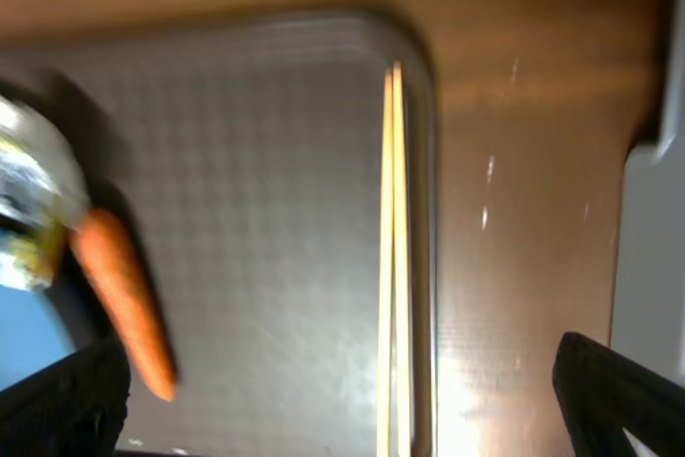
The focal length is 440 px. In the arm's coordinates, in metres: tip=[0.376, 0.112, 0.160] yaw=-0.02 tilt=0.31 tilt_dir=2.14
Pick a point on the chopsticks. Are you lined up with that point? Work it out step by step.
Chopsticks: pixel (396, 241)
Where the gripper would land: (381, 224)
Error right in the image ≈ 0.009 m
Error up in the image ≈ -0.010 m
Image right, in the arm's axes = (cos(yaw), sin(yaw)) = (cos(-0.02), sin(-0.02)) = (1.000, -0.020)
Image up, in the arm's axes = (-sin(yaw), cos(yaw)) = (0.020, 1.000)
Move = error right · image right + error up · image up = 0.009 · (1.000, -0.020) + (-0.010) · (0.020, 1.000) = (0.009, -0.010) m
New position = tip + move = (0.376, 0.112) + (0.009, -0.010) = (0.385, 0.102) m
Distance to move = √(0.009² + (-0.010)²) = 0.013 m
Lined up (within 0.02 m)? 0.013 < 0.02, so yes
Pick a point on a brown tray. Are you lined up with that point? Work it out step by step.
Brown tray: pixel (268, 173)
Where the gripper would land: (381, 224)
Error right in the image ≈ -0.068 m
Error up in the image ≈ 0.028 m
Image right, in the arm's axes = (cos(yaw), sin(yaw)) = (cos(-0.02), sin(-0.02)) = (1.000, -0.020)
Image up, in the arm's axes = (-sin(yaw), cos(yaw)) = (0.020, 1.000)
Move = error right · image right + error up · image up = -0.068 · (1.000, -0.020) + 0.028 · (0.020, 1.000) = (-0.067, 0.029) m
New position = tip + move = (0.376, 0.112) + (-0.067, 0.029) = (0.309, 0.141) m
Distance to move = √((-0.067)² + 0.029²) = 0.073 m
Lined up (within 0.02 m)? 0.073 ≥ 0.02, so no
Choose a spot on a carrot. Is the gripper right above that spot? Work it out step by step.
Carrot: pixel (124, 302)
Where the gripper would land: (381, 224)
Error right in the image ≈ -0.154 m
Error up in the image ≈ -0.051 m
Image right, in the arm's axes = (cos(yaw), sin(yaw)) = (cos(-0.02), sin(-0.02)) = (1.000, -0.020)
Image up, in the arm's axes = (-sin(yaw), cos(yaw)) = (0.020, 1.000)
Move = error right · image right + error up · image up = -0.154 · (1.000, -0.020) + (-0.051) · (0.020, 1.000) = (-0.155, -0.048) m
New position = tip + move = (0.376, 0.112) + (-0.155, -0.048) = (0.221, 0.064) m
Distance to move = √((-0.155)² + (-0.048)²) = 0.162 m
Lined up (within 0.02 m)? 0.162 ≥ 0.02, so no
